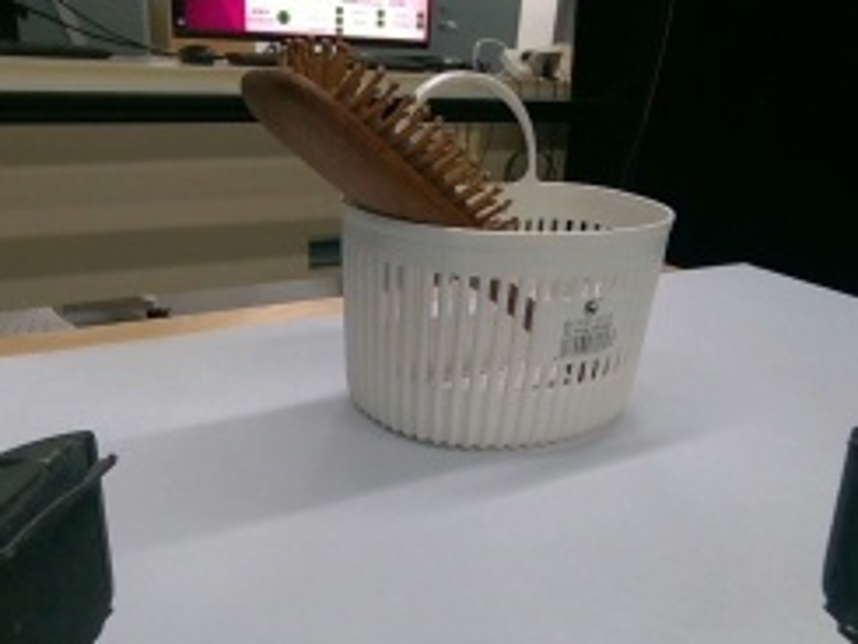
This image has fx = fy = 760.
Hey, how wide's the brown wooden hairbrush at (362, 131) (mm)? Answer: 45mm.
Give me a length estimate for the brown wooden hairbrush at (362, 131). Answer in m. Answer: 0.097m.
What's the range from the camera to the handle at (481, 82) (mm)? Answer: 376mm.
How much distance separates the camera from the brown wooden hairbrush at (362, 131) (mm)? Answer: 275mm.
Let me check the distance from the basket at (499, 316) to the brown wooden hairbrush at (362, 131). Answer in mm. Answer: 92mm.
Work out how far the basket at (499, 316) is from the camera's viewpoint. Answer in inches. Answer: 12.4in.
